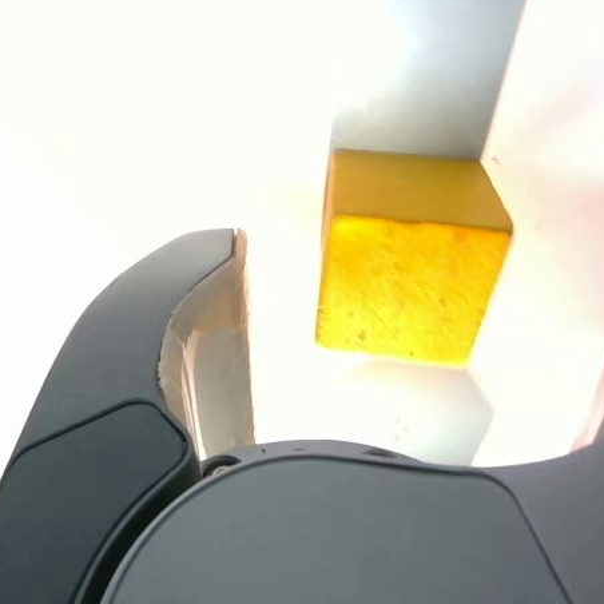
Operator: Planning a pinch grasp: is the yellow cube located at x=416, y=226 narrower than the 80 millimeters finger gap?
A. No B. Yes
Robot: B. Yes
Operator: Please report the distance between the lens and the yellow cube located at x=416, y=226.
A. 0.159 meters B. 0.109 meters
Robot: B. 0.109 meters
